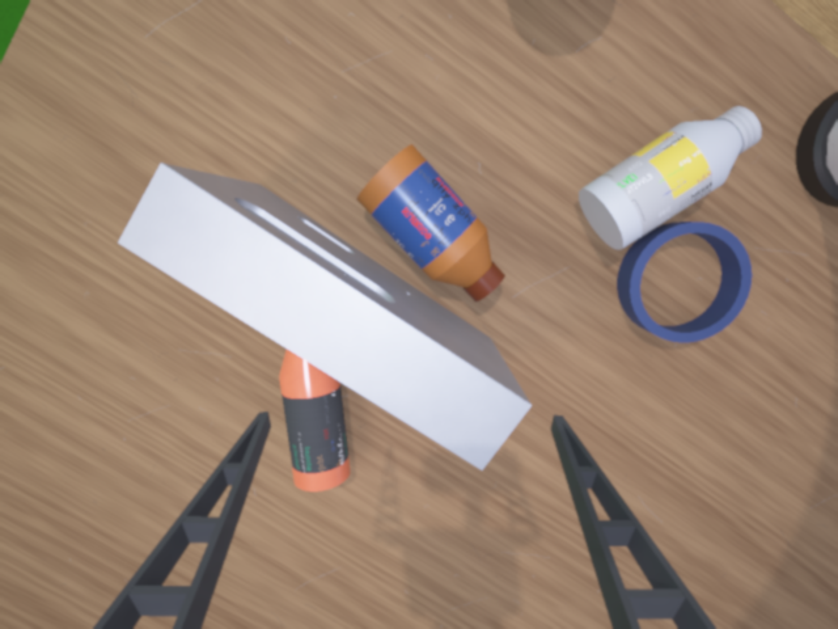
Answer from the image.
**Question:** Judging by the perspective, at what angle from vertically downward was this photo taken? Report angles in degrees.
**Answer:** 12

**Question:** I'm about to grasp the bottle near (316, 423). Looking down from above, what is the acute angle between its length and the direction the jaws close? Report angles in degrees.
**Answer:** 85

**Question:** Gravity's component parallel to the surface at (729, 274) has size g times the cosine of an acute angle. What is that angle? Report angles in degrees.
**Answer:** 0

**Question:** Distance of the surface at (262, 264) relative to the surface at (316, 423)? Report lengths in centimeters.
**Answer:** 16.1

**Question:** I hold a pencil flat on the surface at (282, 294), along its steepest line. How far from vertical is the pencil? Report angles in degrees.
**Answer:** 90

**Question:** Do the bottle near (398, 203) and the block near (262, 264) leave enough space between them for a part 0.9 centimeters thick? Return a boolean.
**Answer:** true

